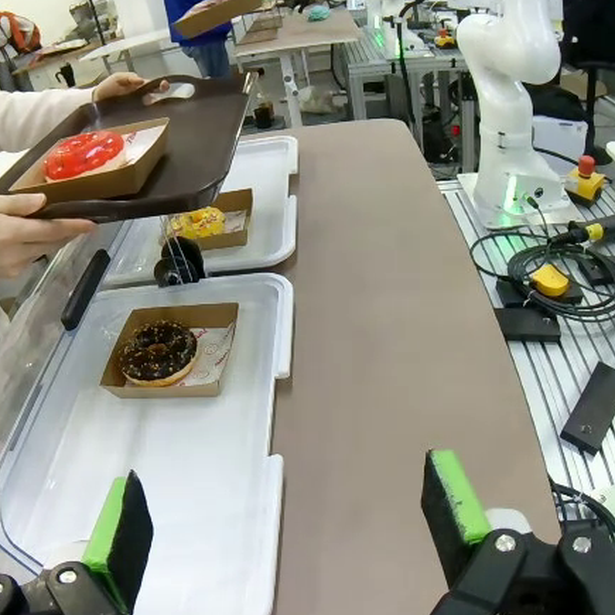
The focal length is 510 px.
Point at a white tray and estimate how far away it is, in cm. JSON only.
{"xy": [262, 168], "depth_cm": 94.2}
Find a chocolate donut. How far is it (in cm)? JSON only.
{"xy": [159, 356], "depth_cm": 57.2}
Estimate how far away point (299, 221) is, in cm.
78.9
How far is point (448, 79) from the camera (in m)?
2.410
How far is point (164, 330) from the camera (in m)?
0.605
